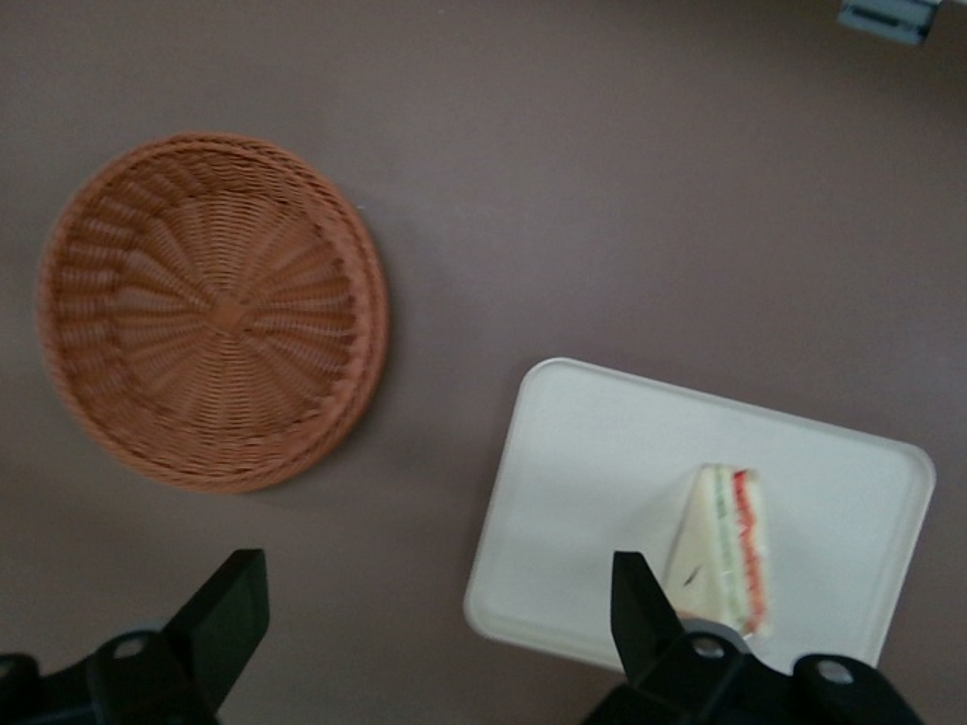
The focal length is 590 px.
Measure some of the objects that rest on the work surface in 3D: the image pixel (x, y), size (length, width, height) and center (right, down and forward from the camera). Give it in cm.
1. brown wicker basket: [213, 310]; [28.2, 27.9, 5.9]; [-22.1, -3.8, 50.2] cm

